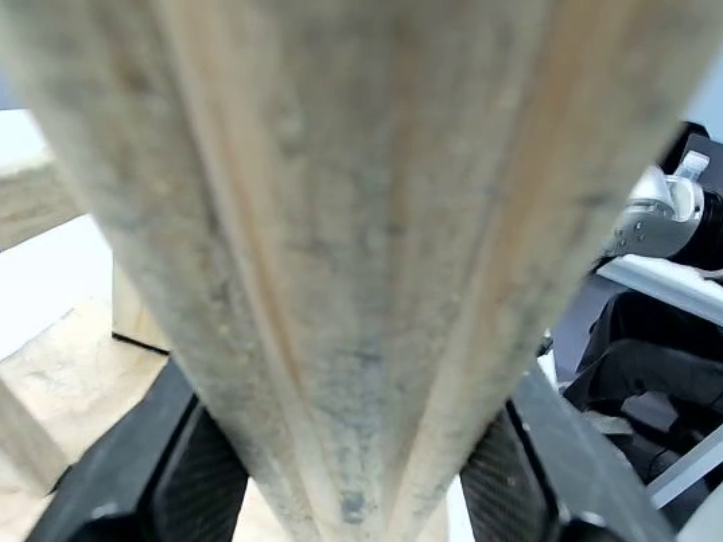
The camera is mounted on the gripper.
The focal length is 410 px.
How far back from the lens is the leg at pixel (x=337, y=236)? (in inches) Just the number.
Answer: 1.5
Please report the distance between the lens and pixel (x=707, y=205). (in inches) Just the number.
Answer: 12.3
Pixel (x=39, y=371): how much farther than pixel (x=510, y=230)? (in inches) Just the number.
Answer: 7.3
